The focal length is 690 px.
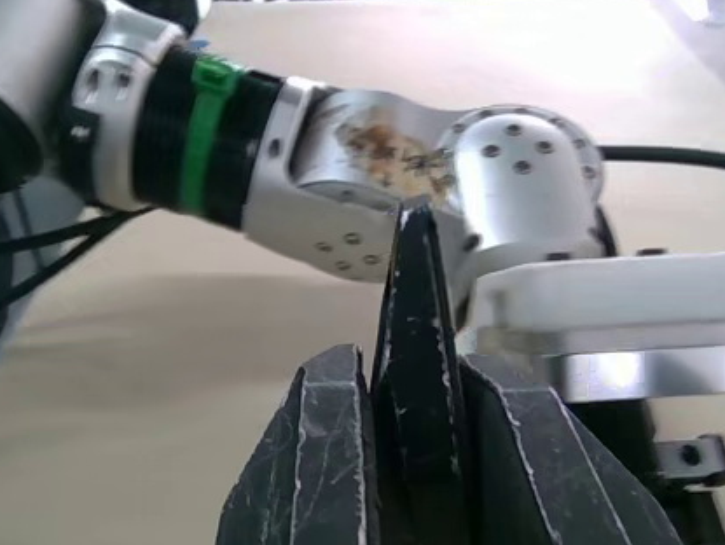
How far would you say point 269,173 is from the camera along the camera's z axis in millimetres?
227

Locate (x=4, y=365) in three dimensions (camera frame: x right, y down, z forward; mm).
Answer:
(-141, 37, 271)

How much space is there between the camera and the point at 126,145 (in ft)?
0.74

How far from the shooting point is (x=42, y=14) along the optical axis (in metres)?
0.22

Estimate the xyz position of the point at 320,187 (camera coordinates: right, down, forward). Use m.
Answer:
(-0.013, -0.028, 0.225)

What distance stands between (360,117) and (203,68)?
5.4 cm

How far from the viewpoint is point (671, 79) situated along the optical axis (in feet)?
1.60

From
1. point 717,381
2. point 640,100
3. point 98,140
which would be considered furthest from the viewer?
point 640,100

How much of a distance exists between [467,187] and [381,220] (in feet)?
0.10

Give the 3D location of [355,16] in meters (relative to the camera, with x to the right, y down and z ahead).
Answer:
(-0.005, -0.229, 0.620)

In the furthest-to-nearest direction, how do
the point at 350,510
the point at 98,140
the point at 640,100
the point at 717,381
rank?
the point at 640,100
the point at 98,140
the point at 717,381
the point at 350,510

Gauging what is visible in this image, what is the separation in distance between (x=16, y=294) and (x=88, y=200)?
0.09m

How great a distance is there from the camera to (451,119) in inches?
9.48

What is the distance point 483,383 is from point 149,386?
0.670 feet

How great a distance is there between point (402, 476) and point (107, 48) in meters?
0.20

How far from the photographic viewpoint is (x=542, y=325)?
139 mm

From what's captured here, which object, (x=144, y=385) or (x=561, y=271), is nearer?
(x=561, y=271)

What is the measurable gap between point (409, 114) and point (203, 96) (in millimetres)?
68

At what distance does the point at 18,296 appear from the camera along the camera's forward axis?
0.31 m

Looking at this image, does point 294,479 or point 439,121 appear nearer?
point 294,479

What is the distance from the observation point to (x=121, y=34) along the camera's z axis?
9.02 inches

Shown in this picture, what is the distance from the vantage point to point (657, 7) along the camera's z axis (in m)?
0.62

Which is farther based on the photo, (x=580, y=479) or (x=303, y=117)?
(x=303, y=117)
